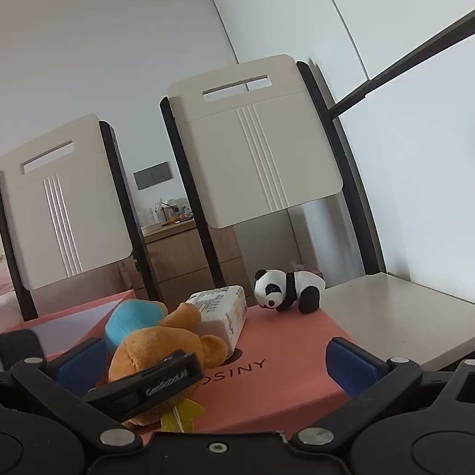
If the camera were focused on the wooden dresser, would switching to the panda plush mean focusing farther away?
Answer: no
With x set to the wooden dresser's center column, would img[:, x:] contain the panda plush's center?
Answer: yes
If the panda plush and the wooden dresser swapped places, would the panda plush look smaller to the camera afterward?
Answer: yes
If the wooden dresser started tipping sideways toward the panda plush, which side of the wooden dresser, right or left as the camera sees it, would need a brace?
Answer: right
